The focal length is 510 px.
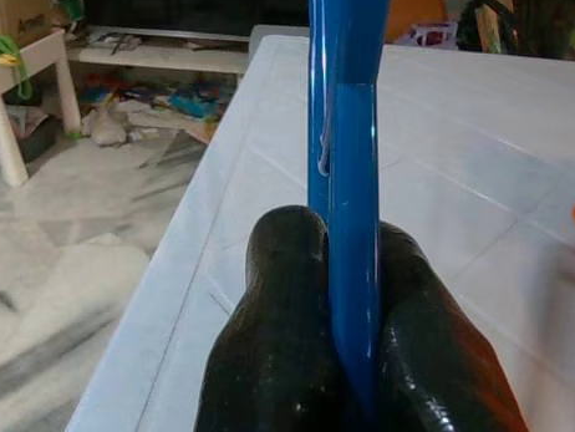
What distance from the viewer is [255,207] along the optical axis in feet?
1.145

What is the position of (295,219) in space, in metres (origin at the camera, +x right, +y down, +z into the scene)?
(0.001, 0.001, 0.084)

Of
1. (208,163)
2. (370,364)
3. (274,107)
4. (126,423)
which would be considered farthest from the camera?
(274,107)

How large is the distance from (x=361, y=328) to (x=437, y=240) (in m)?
0.276

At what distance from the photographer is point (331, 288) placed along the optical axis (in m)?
0.068

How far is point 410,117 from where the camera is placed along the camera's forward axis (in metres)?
0.513

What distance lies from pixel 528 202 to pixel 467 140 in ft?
0.370

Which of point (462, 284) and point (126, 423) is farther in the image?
point (462, 284)

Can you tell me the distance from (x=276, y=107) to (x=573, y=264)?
0.305 meters

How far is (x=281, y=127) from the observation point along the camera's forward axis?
469mm

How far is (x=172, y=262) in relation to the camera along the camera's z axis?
296 mm

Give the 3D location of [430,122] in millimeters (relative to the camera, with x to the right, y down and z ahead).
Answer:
(143, -93, 504)

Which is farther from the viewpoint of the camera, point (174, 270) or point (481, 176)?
point (481, 176)

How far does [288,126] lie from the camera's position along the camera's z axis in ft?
1.541

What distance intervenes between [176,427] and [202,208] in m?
0.165

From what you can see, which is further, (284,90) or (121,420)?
(284,90)

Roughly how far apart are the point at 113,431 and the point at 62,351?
1046 millimetres

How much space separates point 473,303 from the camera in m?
0.278

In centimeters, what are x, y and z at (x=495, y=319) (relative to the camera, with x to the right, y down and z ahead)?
(11.2, 5.5, 26.9)

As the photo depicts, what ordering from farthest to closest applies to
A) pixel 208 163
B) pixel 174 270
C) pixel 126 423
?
pixel 208 163, pixel 174 270, pixel 126 423

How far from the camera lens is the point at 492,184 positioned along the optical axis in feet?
1.309

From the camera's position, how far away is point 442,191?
38.5 cm

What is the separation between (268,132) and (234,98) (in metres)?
0.092
